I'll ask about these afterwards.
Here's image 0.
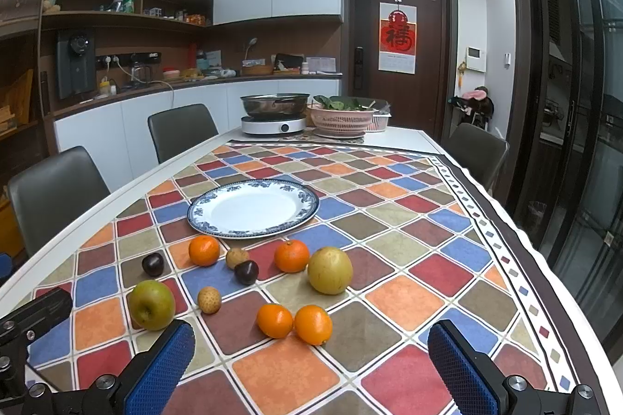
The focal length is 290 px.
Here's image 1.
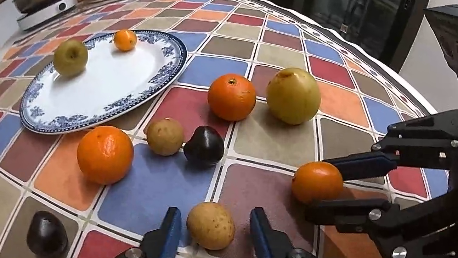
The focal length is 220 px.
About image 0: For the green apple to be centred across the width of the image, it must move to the right.
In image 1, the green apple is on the left.
